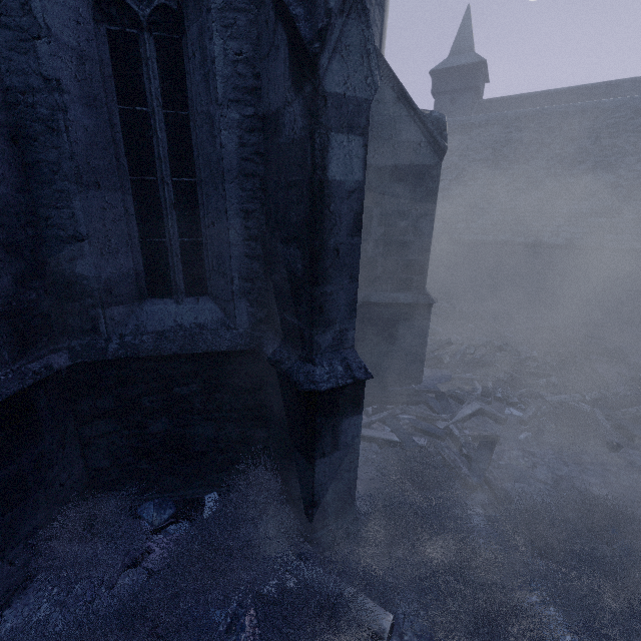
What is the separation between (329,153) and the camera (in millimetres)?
2533

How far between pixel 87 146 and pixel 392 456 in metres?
5.38

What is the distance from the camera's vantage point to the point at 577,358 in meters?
8.15

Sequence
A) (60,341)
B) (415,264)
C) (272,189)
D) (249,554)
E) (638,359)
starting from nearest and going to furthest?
(272,189)
(60,341)
(249,554)
(415,264)
(638,359)

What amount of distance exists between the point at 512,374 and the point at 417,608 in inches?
227

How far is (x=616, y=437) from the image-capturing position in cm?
548

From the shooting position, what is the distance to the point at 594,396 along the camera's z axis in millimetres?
6898

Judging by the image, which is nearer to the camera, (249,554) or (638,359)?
(249,554)

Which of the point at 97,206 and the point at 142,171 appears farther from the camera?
the point at 142,171

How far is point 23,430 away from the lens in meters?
2.97

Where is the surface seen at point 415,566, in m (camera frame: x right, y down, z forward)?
(1.02, 2.64, 3.45)

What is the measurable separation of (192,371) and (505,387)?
661cm

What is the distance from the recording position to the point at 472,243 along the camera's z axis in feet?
45.0

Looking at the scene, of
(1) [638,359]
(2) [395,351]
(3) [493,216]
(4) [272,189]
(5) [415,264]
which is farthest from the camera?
(3) [493,216]

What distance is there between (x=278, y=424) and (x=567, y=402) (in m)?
6.39

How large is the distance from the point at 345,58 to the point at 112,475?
15.8 ft

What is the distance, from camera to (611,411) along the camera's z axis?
20.8ft

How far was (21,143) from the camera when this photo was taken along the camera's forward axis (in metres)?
2.86

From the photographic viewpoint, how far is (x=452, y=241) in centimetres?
1400

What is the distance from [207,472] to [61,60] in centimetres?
441

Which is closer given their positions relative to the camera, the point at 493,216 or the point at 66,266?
the point at 66,266

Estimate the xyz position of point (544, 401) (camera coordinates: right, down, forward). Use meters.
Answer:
(4.66, 1.68, 6.67)

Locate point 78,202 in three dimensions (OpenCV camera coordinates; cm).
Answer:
(-232, -113, 307)
